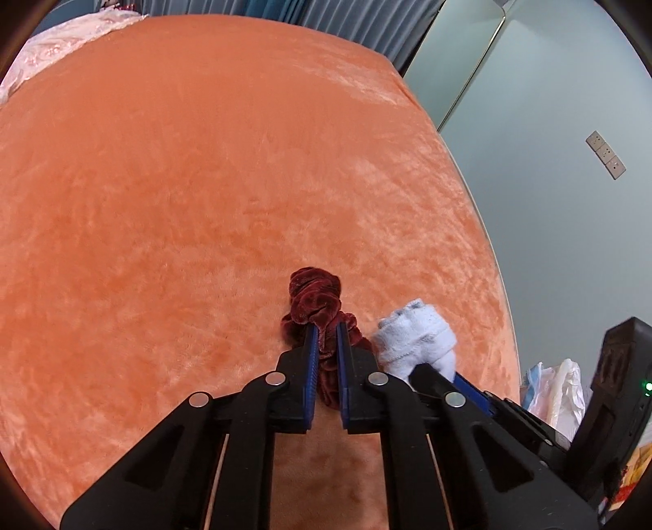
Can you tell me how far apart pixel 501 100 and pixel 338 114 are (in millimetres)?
1538

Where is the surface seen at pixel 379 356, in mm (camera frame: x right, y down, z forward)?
(35, 62, 160)

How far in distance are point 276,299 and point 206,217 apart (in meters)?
0.091

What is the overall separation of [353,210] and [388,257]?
59 millimetres

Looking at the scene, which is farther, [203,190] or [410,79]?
[410,79]

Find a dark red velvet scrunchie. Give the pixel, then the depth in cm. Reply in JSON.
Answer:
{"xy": [316, 298], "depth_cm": 13.3}

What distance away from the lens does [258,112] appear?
0.946 feet

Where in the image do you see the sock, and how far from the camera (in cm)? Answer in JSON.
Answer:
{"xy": [416, 334], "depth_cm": 15.7}

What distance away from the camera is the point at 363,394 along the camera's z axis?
73 millimetres

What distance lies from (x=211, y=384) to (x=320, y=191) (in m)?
0.202

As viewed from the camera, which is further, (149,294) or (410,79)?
(410,79)

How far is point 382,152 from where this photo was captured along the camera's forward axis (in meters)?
0.335

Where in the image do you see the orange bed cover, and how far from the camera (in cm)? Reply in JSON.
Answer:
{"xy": [204, 184], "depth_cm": 20.5}

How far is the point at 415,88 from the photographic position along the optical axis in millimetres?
1462

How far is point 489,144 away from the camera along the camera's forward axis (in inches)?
47.17

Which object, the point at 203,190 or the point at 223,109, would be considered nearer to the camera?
the point at 203,190

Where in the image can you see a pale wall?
(550,122)

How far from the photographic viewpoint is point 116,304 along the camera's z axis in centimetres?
13.0

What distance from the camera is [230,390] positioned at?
13.8 centimetres

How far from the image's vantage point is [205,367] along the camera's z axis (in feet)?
0.456

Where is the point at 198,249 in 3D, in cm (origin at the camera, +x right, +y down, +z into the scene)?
(-9.9, -1.2, 17.5)
